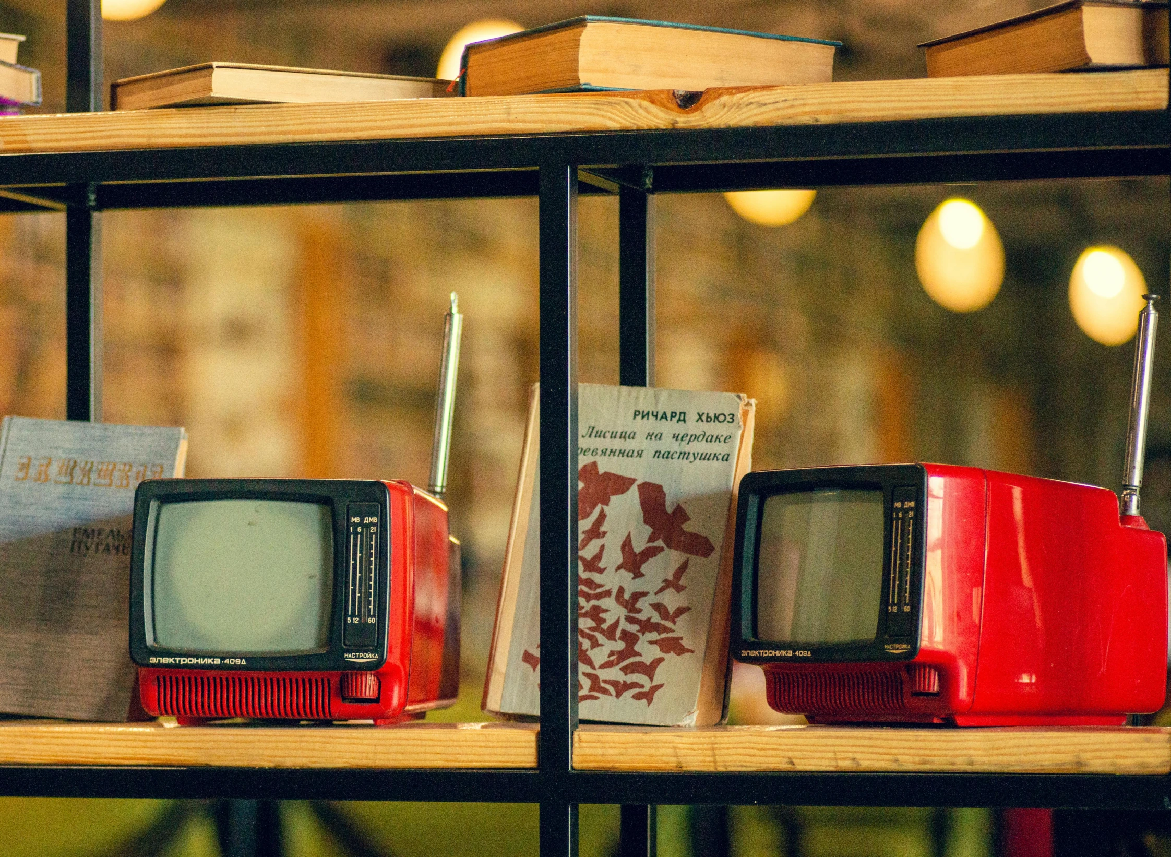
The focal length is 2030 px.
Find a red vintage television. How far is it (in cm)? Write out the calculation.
Location: (299, 593)
Edge pixels: (130, 642), (457, 543)
Apparent size = √((457 - 130)² + (642 - 543)²) = 342 px
Real size ≈ 20.9 cm
Depth = focal length × real size / apparent size = 2030 × 20.9 / 342 = 124.1 cm
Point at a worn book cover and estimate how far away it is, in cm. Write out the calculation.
Location: (634, 557)
Edge pixels: (594, 719), (676, 391)
Apparent size = √((676 - 594)² + (719 - 391)²) = 338 px
Real size ≈ 21.7 cm
Depth = focal length × real size / apparent size = 2030 × 21.7 / 338 = 130.3 cm
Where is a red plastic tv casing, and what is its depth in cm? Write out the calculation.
Location: (325, 691)
Edge pixels: (150, 714), (457, 581)
Apparent size = √((457 - 150)² + (714 - 581)²) = 335 px
Real size ≈ 20.6 cm
Depth = focal length × real size / apparent size = 2030 × 20.6 / 335 = 124.8 cm
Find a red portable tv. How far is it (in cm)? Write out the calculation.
Location: (946, 597)
Edge pixels: (739, 576), (1164, 618)
Apparent size = √((1164 - 739)² + (618 - 576)²) = 427 px
Real size ≈ 25.7 cm
Depth = focal length × real size / apparent size = 2030 × 25.7 / 427 = 122.2 cm
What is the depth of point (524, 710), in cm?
129.2
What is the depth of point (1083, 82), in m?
1.19
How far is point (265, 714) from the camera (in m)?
1.24
